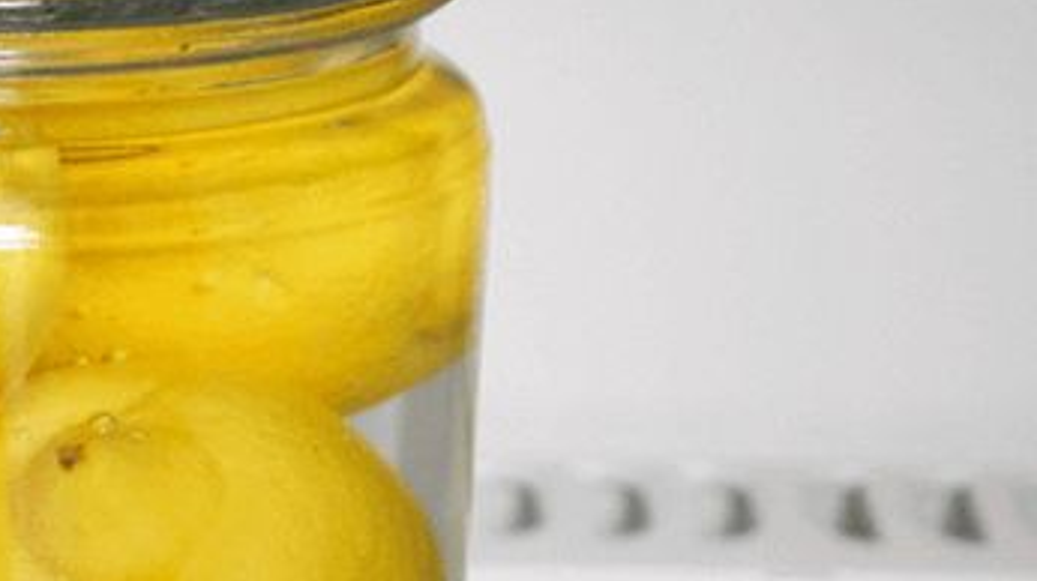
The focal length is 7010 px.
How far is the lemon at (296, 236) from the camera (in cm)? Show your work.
Opposite edges: (63, 236), (484, 236)
Actual size ≈ 4.6 cm
Size in pixels = 484 − 63 = 421 px
Distance = focal length × actual size ÷ size in pixels = 7010 × 4.6 ÷ 421 = 76.6 cm
